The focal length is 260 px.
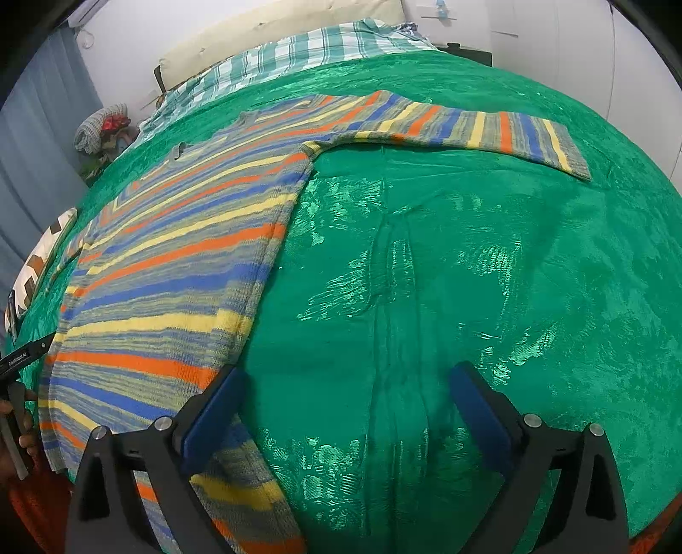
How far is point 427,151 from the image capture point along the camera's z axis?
18.8cm

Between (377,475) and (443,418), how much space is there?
3.4 cm

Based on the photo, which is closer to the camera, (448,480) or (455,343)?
(448,480)

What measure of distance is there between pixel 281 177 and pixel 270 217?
50mm

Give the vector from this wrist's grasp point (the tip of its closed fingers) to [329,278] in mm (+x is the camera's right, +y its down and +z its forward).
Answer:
(-8, -43, 4)

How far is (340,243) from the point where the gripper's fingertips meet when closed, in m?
0.065

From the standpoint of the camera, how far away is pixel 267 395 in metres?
0.105

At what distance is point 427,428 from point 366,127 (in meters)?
0.252

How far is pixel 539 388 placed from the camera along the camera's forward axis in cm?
8.3

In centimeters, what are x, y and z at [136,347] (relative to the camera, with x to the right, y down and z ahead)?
(-12.5, 3.4, 12.0)

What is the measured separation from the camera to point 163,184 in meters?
0.278

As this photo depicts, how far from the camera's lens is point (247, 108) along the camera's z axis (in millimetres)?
404

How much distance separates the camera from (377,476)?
80 mm

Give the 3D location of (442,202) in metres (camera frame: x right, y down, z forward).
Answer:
(0.063, -0.056, 0.149)

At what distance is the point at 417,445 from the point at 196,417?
7.9cm

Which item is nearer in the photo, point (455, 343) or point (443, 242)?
point (455, 343)

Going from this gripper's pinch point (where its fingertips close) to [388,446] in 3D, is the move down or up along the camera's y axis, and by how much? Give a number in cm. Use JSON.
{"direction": "down", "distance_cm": 2.2}

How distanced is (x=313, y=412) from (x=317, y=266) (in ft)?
0.245

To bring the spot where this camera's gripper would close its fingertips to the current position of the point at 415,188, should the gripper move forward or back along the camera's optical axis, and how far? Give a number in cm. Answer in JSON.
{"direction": "forward", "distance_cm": 3.2}

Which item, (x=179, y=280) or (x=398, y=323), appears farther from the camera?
(x=179, y=280)

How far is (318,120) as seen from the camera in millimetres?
254

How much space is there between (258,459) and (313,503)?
2.9cm

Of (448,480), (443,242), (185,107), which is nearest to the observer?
(448,480)

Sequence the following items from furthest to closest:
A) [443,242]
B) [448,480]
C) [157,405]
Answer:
[443,242], [157,405], [448,480]

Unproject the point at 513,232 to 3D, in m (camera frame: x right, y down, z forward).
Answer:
(0.100, -0.035, 0.126)

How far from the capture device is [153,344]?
118 millimetres

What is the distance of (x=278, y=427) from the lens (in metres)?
0.096
